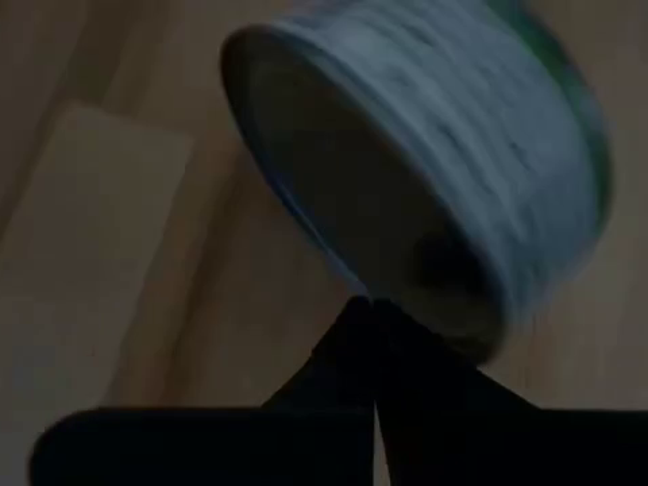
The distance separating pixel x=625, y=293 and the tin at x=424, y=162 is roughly one hundred twenty-three millimetres.
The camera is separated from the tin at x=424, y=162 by seventy-three millimetres.
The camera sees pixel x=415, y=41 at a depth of seventy-six millimetres.
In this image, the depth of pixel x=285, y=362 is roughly one hundred thirty-three millimetres.
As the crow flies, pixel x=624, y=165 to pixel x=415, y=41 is one hundred twenty-seven millimetres.
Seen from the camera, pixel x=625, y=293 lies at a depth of one hundred fifty-one millimetres.
